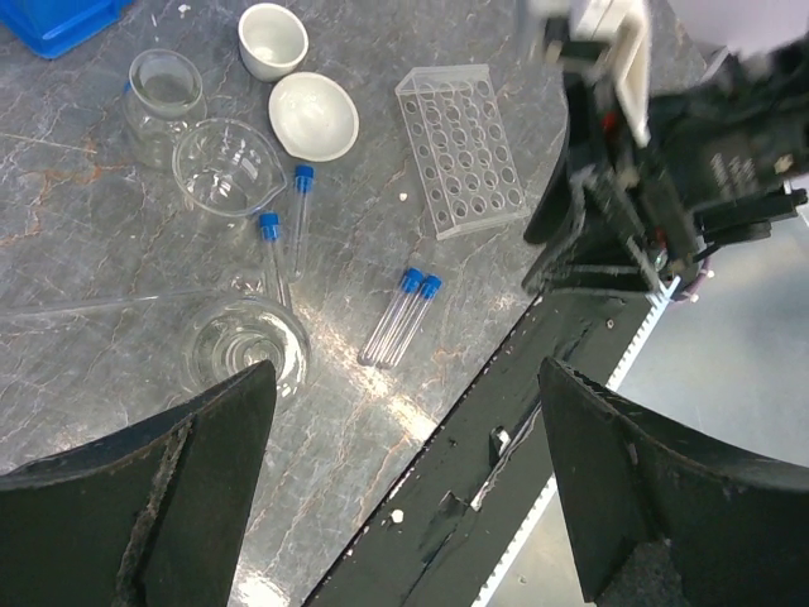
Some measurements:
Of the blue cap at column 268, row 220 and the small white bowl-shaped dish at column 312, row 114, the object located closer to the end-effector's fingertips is the blue cap.
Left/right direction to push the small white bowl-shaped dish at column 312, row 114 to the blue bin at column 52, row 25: left.
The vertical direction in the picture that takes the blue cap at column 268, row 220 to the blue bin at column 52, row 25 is up.
